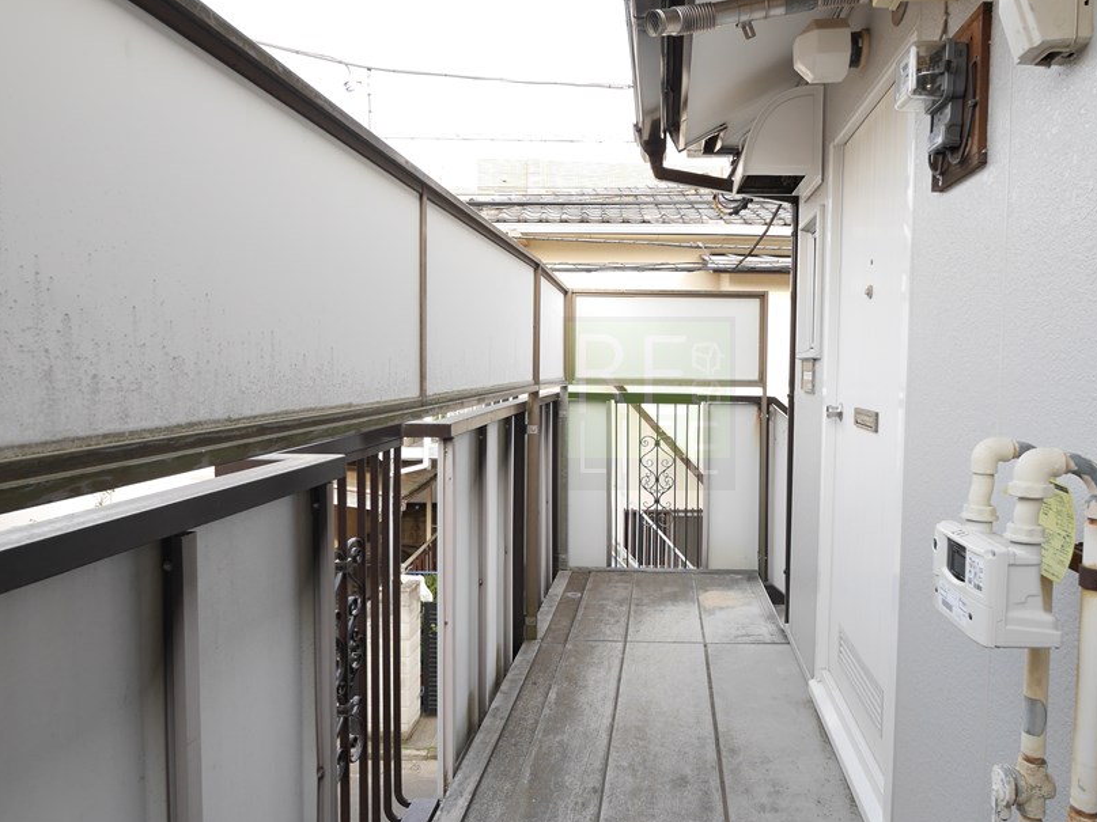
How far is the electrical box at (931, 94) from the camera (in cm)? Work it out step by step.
Edges: (936, 40), (931, 159)
Physical span ≈ 22.7 cm
Span in the image = √((936 − 931)² + (159 − 40)²) = 119 px
Focal length ≈ 700 px
Distance from the camera = focal length × physical span ÷ span in the image = 700 × 22.7 ÷ 119 = 133.5 cm
